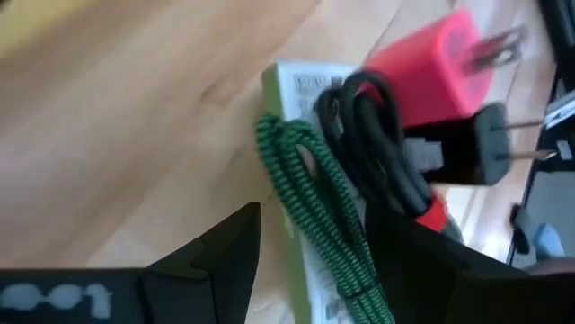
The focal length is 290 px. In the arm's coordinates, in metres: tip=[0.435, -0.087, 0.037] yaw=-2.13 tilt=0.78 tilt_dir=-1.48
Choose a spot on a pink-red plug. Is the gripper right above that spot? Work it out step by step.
Pink-red plug: pixel (431, 63)
Spot straight below the gripper: (316, 215)
Error right in the picture ~ 0.024 m
Error up in the picture ~ 0.053 m
Picture right, in the arm's axes = (cos(yaw), sin(yaw)) = (cos(-2.13), sin(-2.13)) = (-0.531, -0.848)
Picture up, in the arm's axes = (-sin(yaw), cos(yaw)) = (0.848, -0.531)
Move = error right * picture right + error up * picture up = 0.024 * (-0.531, -0.848) + 0.053 * (0.848, -0.531) = (0.032, -0.048) m
Target = tip + move = (0.435, -0.087) + (0.032, -0.048) = (0.467, -0.135) m
Distance to move = sqrt(0.032**2 + (-0.048)**2) = 0.058 m
Lined up (within 0.02 m)? 0.058 >= 0.02, so no
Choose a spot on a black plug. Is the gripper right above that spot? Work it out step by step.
Black plug: pixel (476, 145)
Spot straight below the gripper: (316, 215)
Error right in the picture ~ 0.051 m
Error up in the picture ~ 0.026 m
Picture right, in the arm's axes = (cos(yaw), sin(yaw)) = (cos(-2.13), sin(-2.13)) = (-0.531, -0.848)
Picture up, in the arm's axes = (-sin(yaw), cos(yaw)) = (0.848, -0.531)
Move = error right * picture right + error up * picture up = 0.051 * (-0.531, -0.848) + 0.026 * (0.848, -0.531) = (-0.005, -0.057) m
Target = tip + move = (0.435, -0.087) + (-0.005, -0.057) = (0.430, -0.144) m
Distance to move = sqrt((-0.005)**2 + (-0.057)**2) = 0.057 m
Lined up (within 0.02 m)? 0.057 >= 0.02, so no
